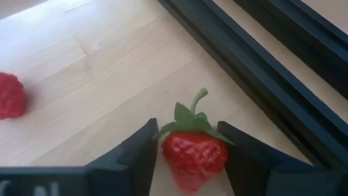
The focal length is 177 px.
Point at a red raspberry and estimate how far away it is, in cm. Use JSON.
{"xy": [8, 95], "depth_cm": 10.8}
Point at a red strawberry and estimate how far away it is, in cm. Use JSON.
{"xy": [194, 155], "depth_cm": 8.5}
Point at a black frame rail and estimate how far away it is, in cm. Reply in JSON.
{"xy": [255, 71], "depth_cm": 11.3}
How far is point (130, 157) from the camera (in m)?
0.060
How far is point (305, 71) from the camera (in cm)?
13.1
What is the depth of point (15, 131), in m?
0.112
